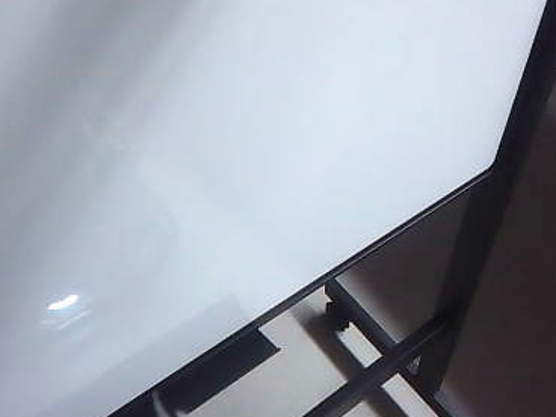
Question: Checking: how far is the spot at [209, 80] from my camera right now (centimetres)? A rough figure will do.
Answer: 39 cm

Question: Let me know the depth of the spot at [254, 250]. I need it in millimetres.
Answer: 534 mm

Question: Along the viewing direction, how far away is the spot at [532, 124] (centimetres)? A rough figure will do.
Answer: 69 cm

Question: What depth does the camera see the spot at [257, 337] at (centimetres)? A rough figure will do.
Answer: 61 cm

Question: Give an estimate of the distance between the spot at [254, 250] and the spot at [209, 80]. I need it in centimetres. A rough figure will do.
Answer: 18 cm

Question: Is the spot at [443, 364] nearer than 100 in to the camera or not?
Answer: yes

